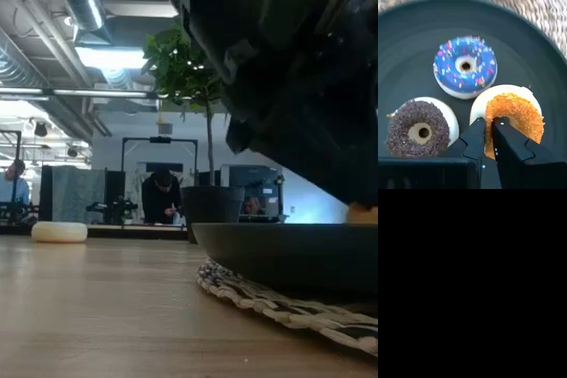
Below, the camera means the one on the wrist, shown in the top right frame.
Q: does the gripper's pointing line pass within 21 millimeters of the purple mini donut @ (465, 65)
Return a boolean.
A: False
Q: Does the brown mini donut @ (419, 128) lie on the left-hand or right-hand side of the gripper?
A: Left
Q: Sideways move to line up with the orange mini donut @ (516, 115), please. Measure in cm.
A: Right: 2 centimeters
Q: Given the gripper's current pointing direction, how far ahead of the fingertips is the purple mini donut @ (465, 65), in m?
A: 0.04 meters
